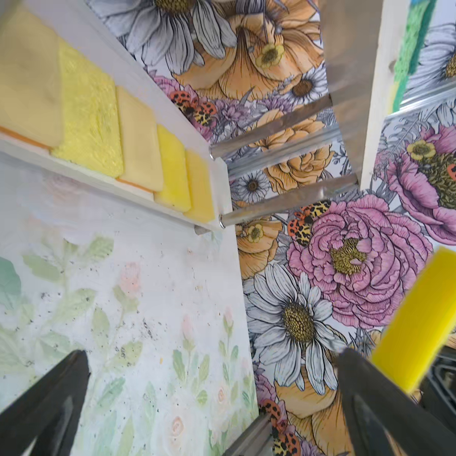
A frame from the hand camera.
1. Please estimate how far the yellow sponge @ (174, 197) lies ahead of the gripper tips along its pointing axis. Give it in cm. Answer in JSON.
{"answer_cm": 28.6}
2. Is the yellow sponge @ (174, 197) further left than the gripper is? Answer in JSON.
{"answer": true}
